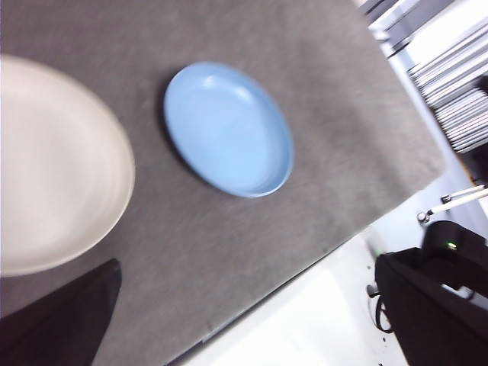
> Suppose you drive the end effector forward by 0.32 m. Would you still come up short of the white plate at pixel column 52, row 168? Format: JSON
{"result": false}
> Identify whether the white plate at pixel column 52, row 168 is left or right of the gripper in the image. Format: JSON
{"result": "left"}
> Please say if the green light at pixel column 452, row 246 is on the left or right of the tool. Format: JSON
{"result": "right"}
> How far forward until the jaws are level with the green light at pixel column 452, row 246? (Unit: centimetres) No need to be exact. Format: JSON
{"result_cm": 30}
